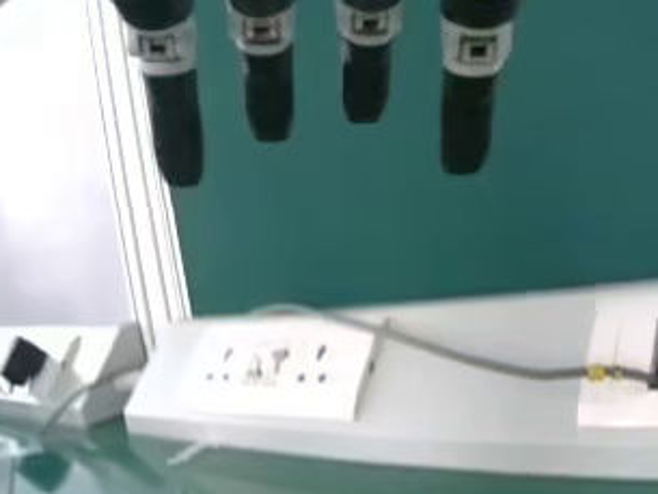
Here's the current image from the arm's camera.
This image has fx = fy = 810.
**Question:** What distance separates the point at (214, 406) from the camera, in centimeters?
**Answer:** 71.3 centimeters, roughly.

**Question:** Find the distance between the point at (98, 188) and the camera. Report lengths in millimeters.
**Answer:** It's about 958 millimeters away.

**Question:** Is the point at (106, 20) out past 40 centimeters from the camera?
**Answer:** yes

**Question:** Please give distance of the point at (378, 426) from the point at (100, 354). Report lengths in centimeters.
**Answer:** Around 45.4 centimeters.

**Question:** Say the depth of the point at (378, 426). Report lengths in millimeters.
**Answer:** Maybe 583 millimeters.

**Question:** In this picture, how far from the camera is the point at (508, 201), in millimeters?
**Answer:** The camera is 587 millimeters from the point at (508, 201).

